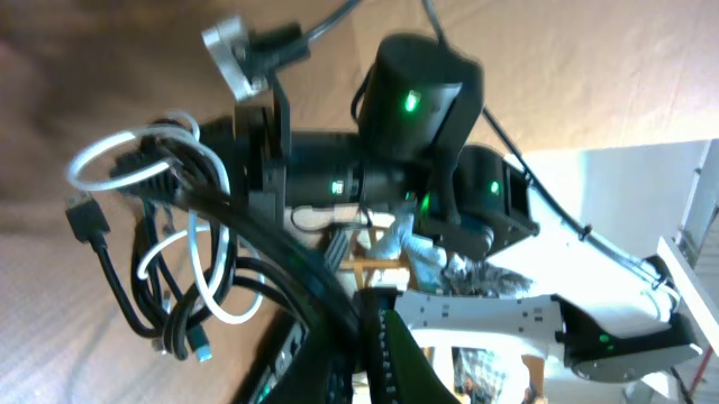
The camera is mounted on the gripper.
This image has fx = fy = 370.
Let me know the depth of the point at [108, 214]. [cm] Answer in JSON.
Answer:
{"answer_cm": 28.8}
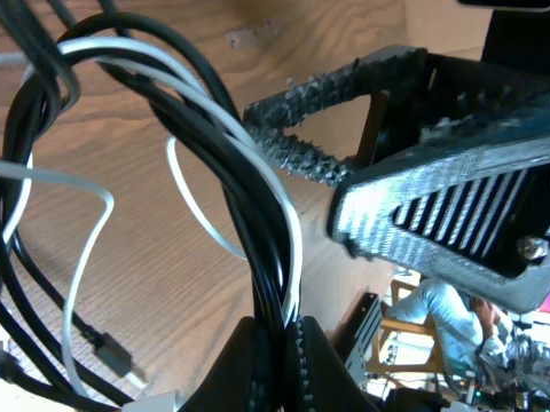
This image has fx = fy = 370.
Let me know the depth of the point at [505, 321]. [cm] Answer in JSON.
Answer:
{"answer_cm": 181.8}
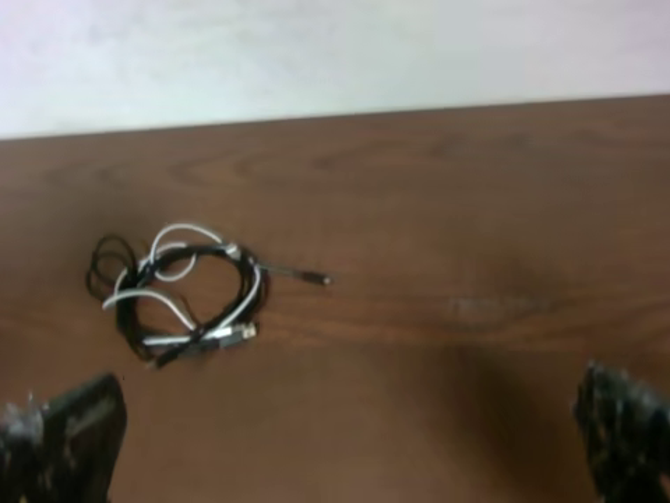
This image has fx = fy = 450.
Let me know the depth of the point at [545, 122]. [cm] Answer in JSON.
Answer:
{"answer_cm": 52.9}
